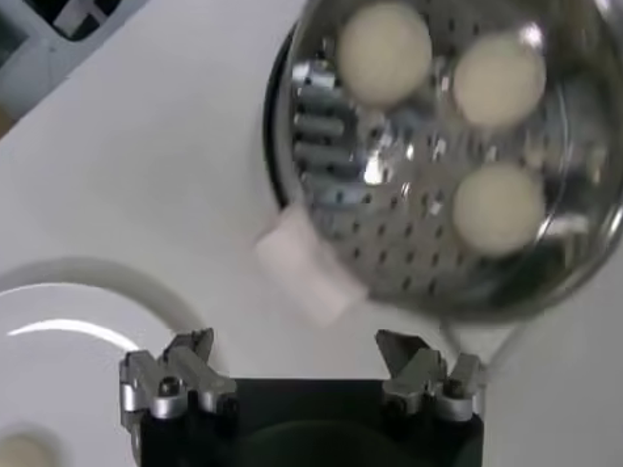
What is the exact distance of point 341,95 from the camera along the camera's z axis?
0.363 meters

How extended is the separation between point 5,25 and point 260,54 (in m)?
0.743

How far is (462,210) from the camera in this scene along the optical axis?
0.381 m

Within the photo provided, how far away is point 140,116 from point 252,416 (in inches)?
16.06

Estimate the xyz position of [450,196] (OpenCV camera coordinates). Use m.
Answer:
(0.121, -0.033, 0.392)

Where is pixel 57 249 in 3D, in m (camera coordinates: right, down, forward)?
(-0.271, 0.017, 0.439)

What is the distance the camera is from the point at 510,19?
0.402m

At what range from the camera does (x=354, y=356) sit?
531 mm

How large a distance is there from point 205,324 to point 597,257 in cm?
37.5

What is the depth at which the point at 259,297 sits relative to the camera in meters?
0.499

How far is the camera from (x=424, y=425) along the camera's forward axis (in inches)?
5.74

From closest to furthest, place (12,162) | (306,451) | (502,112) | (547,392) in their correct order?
(306,451)
(502,112)
(12,162)
(547,392)

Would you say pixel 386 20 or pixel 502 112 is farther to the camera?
pixel 502 112

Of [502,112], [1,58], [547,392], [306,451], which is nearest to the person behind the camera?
[306,451]

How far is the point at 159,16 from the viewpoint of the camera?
18.40 inches

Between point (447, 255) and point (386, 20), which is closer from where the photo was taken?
point (386, 20)

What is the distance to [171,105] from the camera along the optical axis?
18.55 inches

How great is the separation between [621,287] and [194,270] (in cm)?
49.9

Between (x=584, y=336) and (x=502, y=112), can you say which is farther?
(x=584, y=336)

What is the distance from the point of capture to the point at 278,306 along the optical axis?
506mm

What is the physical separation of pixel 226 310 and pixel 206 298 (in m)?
0.026

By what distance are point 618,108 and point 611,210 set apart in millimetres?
85

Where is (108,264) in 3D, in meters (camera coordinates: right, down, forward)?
(-0.221, 0.033, 0.454)
